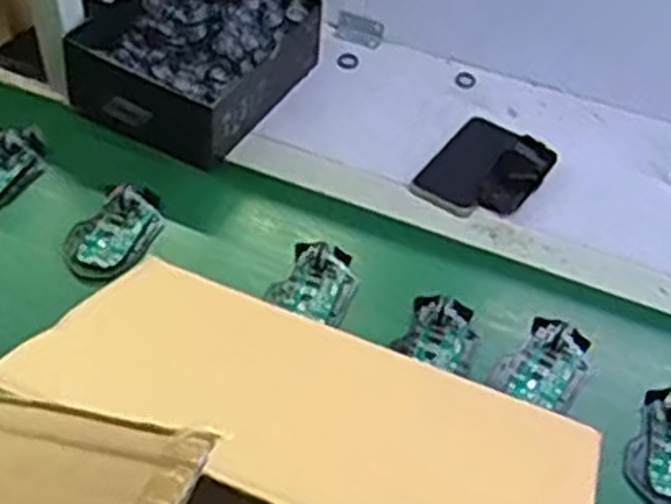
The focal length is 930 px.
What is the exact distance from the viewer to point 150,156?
100.0 cm

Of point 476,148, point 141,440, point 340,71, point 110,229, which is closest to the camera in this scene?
point 141,440

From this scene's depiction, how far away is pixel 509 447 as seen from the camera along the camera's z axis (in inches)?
21.94

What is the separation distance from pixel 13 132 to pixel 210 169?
0.204 metres

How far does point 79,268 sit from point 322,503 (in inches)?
19.11

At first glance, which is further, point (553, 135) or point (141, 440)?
point (553, 135)

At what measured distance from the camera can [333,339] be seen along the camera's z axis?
624 mm

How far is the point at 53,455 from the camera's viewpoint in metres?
0.450

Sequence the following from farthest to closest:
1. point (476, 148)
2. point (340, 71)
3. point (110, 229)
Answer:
point (340, 71) → point (476, 148) → point (110, 229)

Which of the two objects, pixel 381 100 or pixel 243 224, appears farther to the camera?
pixel 381 100

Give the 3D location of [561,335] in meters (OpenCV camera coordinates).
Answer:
(0.208, 0.077, 0.847)

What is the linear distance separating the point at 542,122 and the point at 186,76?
404 mm

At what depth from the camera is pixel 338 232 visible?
0.934 metres

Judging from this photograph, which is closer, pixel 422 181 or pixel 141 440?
pixel 141 440

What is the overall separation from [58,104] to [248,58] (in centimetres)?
21.0

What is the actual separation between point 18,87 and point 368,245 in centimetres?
43.6

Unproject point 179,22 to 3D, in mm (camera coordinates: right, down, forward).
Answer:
(-175, -260, 1068)

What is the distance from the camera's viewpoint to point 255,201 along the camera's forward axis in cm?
97.3

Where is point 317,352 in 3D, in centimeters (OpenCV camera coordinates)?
(-1.2, 6.5, 60.7)

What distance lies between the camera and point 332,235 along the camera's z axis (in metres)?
0.926

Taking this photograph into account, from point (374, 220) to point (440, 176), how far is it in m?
0.094

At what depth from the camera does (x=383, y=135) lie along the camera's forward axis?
3.406 ft

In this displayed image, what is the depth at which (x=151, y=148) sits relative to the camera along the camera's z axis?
39.48 inches
